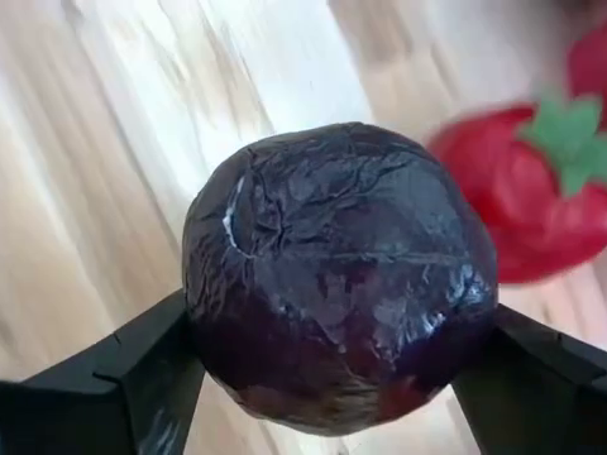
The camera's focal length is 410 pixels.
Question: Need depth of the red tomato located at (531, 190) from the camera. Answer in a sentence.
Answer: The red tomato located at (531, 190) sits 12.5 centimetres from the camera.

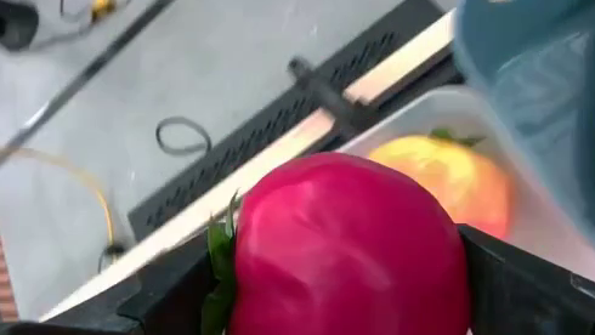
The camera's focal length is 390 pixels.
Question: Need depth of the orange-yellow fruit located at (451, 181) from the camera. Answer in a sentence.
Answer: The orange-yellow fruit located at (451, 181) sits 16.0 centimetres from the camera.

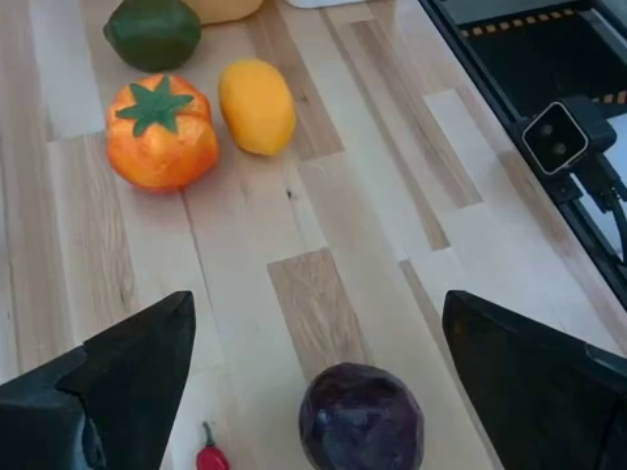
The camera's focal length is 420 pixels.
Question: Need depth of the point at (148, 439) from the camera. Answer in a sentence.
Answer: The point at (148, 439) sits 7.7 centimetres from the camera.

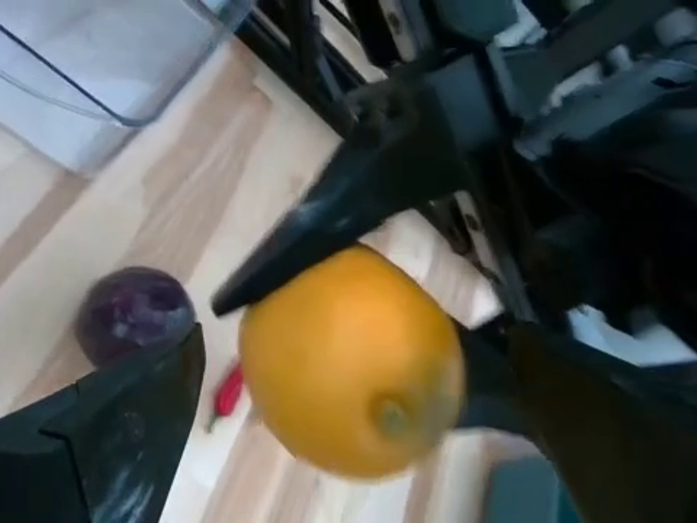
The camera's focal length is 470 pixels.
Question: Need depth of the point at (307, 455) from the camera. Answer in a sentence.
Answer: The point at (307, 455) sits 10.5 centimetres from the camera.

